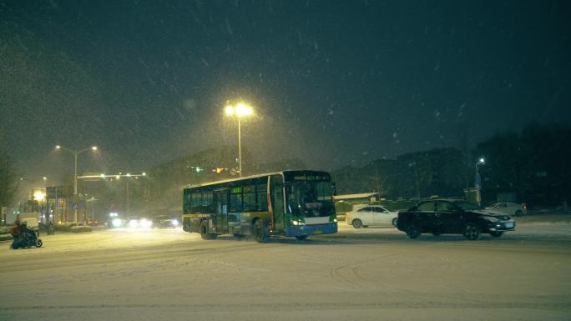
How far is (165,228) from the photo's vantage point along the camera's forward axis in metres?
50.9

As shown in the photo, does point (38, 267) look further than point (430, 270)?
Yes

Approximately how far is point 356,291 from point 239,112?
2545 cm

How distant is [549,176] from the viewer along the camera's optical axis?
59.5 metres

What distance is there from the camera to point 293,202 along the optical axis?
67.3ft

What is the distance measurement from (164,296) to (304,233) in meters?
12.1

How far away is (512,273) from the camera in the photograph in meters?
10.1

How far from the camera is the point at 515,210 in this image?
41.8 metres

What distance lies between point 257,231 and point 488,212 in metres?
10.0

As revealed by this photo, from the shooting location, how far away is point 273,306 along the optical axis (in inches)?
298

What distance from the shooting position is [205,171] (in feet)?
136

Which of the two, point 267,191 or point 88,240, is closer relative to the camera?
point 267,191

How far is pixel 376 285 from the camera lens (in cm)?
912

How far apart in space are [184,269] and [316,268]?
11.6ft

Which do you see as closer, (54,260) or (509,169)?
(54,260)

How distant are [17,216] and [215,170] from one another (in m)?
13.7

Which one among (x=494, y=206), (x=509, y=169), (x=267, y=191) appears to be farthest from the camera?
(x=509, y=169)

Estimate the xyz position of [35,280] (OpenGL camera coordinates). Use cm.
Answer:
(-614, -295, -1156)

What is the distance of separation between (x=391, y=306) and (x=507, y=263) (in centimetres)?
565

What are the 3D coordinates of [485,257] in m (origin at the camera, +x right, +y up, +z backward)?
(5.46, -2.65, -12.88)

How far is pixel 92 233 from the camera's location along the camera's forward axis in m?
43.8

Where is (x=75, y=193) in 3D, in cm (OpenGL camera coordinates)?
(-2046, -317, -4591)

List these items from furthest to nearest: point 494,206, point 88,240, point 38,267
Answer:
point 494,206 → point 88,240 → point 38,267
